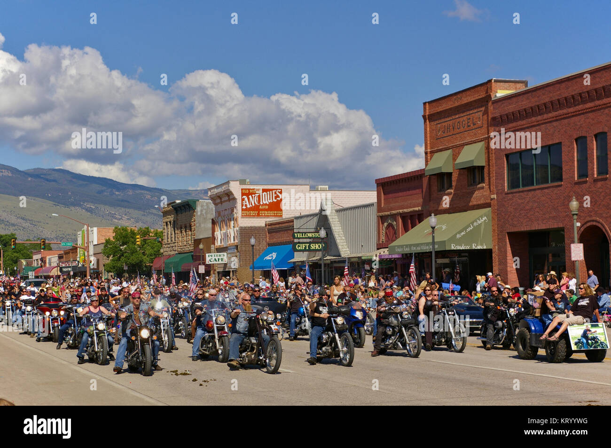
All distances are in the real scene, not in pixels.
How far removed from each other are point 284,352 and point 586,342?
25.3 ft

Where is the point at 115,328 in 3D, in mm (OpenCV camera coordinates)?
(-4485, 2467, 18141)

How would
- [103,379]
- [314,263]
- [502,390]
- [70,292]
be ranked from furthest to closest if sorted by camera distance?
[314,263] → [70,292] → [103,379] → [502,390]

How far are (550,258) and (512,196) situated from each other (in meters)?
3.31

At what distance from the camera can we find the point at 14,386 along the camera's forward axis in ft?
44.5

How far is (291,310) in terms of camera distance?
79.7ft

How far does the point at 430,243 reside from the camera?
36.5 m

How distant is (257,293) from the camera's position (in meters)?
18.7

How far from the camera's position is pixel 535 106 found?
32.9 meters

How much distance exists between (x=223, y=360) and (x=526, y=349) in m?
6.84

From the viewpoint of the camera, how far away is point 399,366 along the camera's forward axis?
1611 cm

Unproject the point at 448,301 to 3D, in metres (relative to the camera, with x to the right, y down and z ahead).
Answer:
(3.90, 2.12, 21.00)

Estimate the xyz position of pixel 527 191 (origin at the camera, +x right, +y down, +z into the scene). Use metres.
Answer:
(9.71, -1.41, 33.69)

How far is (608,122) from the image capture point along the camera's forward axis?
2906 cm

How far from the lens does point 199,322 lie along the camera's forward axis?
756 inches

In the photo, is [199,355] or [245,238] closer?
[199,355]

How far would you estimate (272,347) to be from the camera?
49.7 ft

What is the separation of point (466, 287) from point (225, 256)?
32.9 m

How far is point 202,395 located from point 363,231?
36223 mm

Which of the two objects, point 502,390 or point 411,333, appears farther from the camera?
point 411,333

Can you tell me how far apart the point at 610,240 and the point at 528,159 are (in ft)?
20.6
